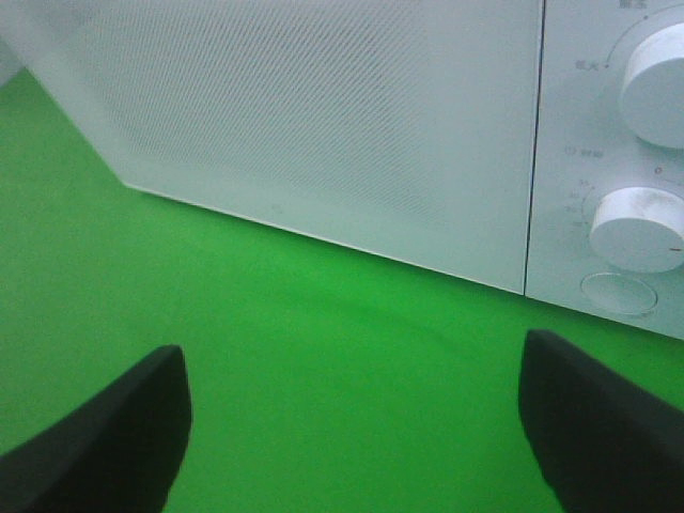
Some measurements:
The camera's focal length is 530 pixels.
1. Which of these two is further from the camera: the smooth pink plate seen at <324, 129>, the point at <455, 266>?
I can't answer that: there isn't a smooth pink plate in the photo.
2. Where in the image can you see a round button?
<618, 292>
